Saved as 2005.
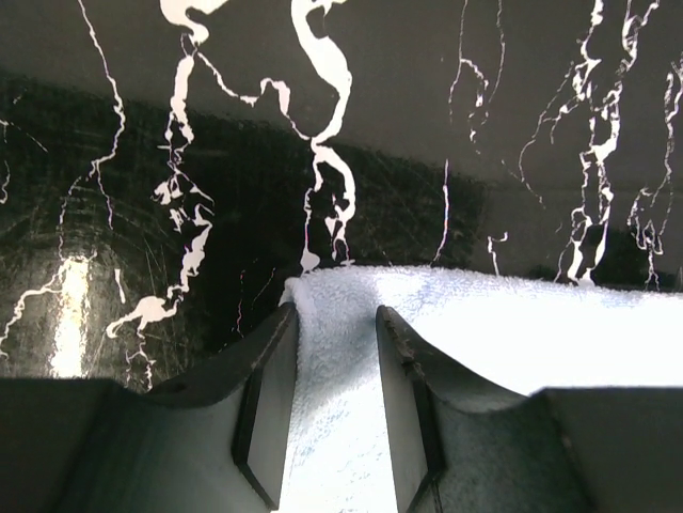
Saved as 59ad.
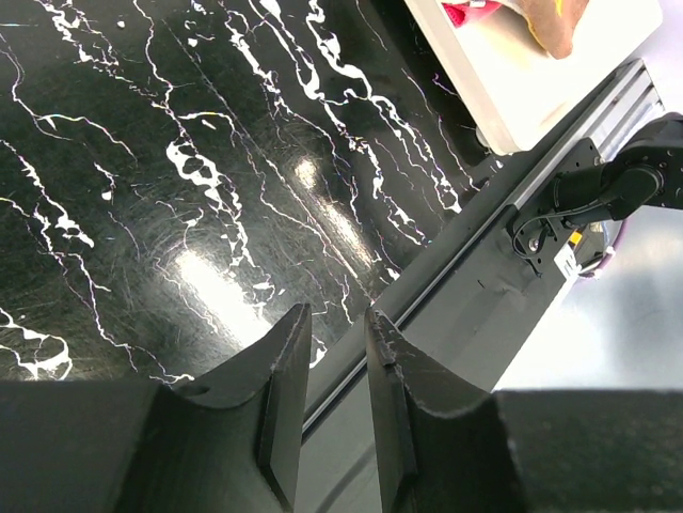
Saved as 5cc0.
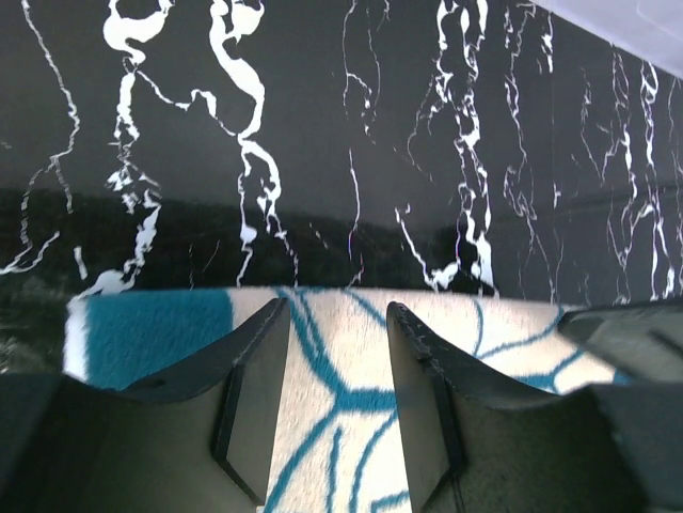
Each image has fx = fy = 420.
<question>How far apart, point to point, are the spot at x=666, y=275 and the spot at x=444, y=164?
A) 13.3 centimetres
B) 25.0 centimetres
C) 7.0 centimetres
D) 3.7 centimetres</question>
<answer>B) 25.0 centimetres</answer>
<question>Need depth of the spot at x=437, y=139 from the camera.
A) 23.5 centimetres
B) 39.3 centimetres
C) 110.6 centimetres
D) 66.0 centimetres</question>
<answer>A) 23.5 centimetres</answer>
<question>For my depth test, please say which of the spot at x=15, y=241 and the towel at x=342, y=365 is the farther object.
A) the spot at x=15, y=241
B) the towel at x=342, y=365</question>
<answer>B) the towel at x=342, y=365</answer>
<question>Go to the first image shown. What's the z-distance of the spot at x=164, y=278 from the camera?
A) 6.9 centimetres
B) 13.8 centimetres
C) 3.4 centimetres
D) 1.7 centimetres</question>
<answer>B) 13.8 centimetres</answer>
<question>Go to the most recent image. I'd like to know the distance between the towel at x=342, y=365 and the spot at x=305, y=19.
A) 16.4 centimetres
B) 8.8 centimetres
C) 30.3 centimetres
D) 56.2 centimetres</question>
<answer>A) 16.4 centimetres</answer>
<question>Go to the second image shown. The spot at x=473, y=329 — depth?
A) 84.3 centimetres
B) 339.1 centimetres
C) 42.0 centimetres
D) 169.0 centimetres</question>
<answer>C) 42.0 centimetres</answer>
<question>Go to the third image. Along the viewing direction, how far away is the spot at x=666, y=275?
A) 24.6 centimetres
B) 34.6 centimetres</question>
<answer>B) 34.6 centimetres</answer>
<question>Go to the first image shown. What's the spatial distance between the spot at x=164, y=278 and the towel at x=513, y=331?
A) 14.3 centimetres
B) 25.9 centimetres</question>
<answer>A) 14.3 centimetres</answer>
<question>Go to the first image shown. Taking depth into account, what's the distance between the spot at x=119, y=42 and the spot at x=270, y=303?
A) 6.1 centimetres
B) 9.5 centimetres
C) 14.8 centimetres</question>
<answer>B) 9.5 centimetres</answer>
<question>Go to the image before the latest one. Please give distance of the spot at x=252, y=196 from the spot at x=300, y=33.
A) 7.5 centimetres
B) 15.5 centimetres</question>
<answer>B) 15.5 centimetres</answer>
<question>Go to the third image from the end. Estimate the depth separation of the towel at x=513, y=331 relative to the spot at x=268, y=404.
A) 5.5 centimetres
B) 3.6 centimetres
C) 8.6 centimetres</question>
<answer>C) 8.6 centimetres</answer>
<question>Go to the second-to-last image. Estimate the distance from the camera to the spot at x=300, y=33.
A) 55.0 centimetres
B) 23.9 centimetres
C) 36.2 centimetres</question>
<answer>C) 36.2 centimetres</answer>
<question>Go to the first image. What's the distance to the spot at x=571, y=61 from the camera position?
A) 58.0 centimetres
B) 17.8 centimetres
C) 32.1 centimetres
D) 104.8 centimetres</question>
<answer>B) 17.8 centimetres</answer>
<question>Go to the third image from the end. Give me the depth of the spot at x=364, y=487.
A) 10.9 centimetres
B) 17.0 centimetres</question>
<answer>B) 17.0 centimetres</answer>
